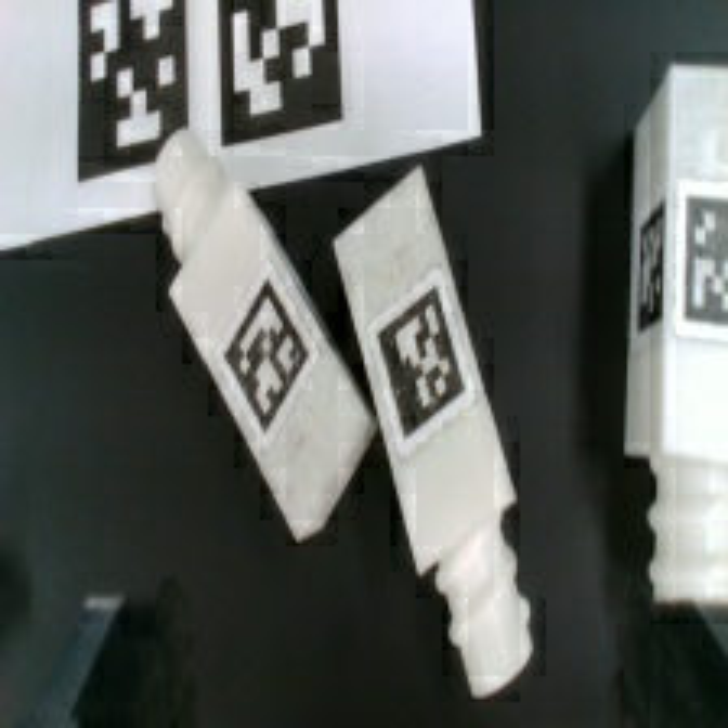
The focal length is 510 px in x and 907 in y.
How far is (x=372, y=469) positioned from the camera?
7.16 inches

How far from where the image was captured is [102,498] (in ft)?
0.64

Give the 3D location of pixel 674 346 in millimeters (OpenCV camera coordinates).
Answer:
(83, -2, 141)

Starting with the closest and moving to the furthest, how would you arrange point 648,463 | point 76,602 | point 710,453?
point 710,453 < point 648,463 < point 76,602

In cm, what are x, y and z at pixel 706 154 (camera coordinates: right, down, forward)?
(9.3, -3.2, 14.1)

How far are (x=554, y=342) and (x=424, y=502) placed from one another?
60 mm

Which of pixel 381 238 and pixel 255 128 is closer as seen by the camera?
pixel 381 238

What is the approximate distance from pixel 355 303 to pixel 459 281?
45 millimetres

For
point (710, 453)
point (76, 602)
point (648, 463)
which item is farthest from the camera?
point (76, 602)

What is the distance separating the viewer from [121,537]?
19.4 centimetres

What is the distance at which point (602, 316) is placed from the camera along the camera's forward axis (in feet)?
0.57

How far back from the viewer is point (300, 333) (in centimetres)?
15.8

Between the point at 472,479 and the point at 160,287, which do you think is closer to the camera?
the point at 472,479

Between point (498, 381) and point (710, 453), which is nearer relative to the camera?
point (710, 453)

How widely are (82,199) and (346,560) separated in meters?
0.13

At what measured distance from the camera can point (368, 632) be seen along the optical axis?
0.585 feet

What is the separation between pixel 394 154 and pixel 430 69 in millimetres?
22

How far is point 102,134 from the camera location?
0.21m

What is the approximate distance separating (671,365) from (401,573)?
90mm

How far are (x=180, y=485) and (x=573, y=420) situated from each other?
0.14 meters

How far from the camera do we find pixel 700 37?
0.577 ft

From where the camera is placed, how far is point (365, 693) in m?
0.18

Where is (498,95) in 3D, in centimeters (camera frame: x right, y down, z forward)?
(4.6, -5.3, 18.4)
